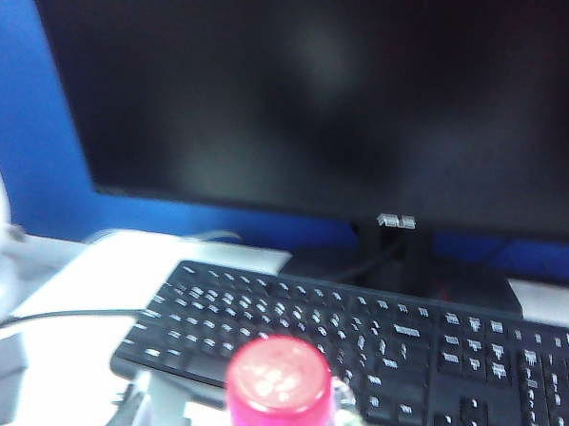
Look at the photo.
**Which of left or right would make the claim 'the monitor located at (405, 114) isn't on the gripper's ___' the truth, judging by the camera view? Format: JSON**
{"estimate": "left"}

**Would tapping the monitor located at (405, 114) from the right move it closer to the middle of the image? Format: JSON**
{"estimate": "yes"}

